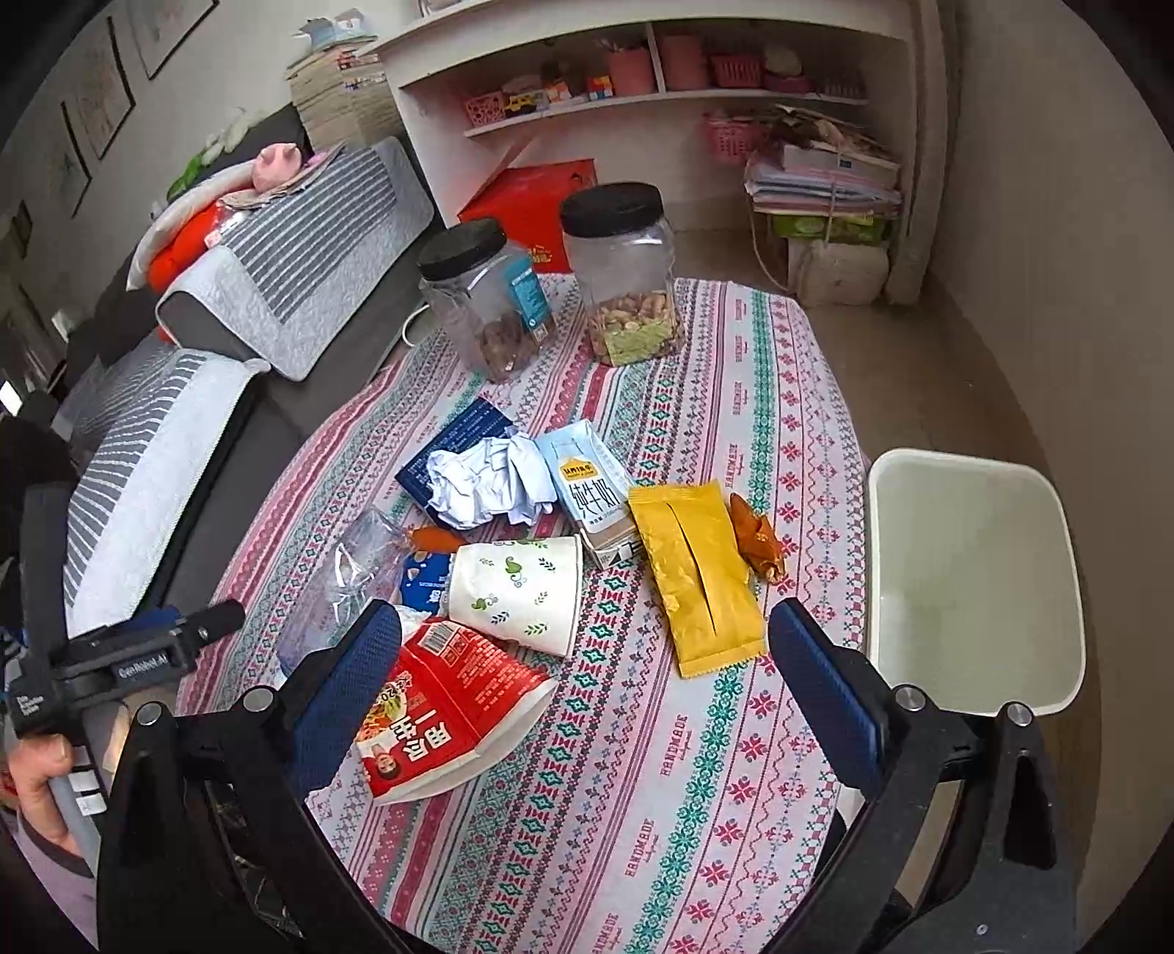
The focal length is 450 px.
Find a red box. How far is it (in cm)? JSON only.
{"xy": [537, 199], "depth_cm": 82.6}
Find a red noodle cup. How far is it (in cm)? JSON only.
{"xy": [440, 712], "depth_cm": 25.2}
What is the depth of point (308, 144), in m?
0.771
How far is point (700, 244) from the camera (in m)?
1.091
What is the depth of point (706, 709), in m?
0.254
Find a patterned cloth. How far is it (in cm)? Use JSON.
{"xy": [763, 411], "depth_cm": 37.2}
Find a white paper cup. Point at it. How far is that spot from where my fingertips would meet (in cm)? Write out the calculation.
Where the fingertips would meet: at (592, 603), depth ≈ 12.9 cm
White paper cup: at (520, 588), depth ≈ 26.9 cm
Ahead = object depth - fingertip depth = 26.9 - 12.9 = 14.0 cm
Right of the fingertips ≈ -4.3 cm
Down from the fingertips ≈ 3.0 cm
Straight-line distance = sqrt(ahead^2 + right^2 + down^2) = sqrt(14.0^2 + (-4.3)^2 + 3.0^2) = 14.9 cm
